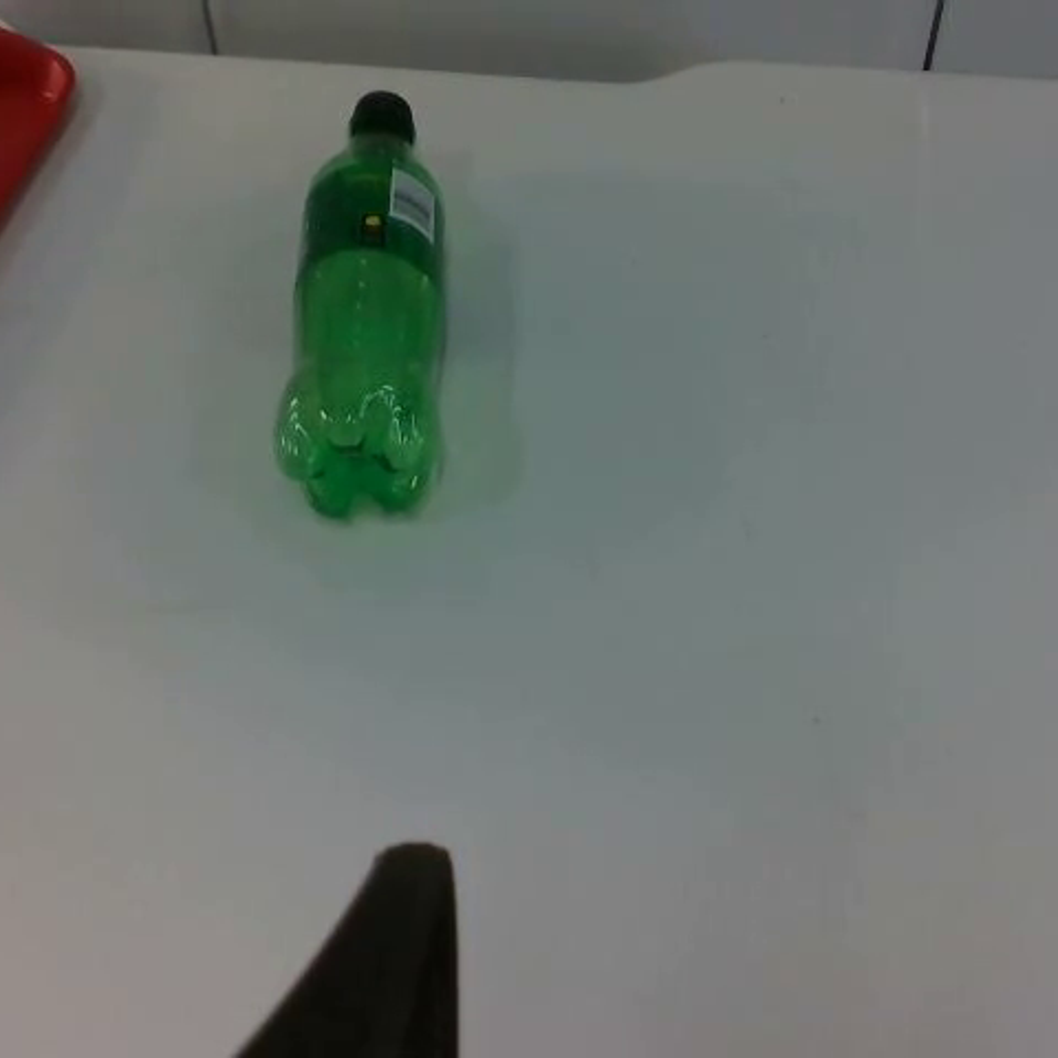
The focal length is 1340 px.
(1) 6 inches of clearance, enough for the green bottle?
Solution: yes
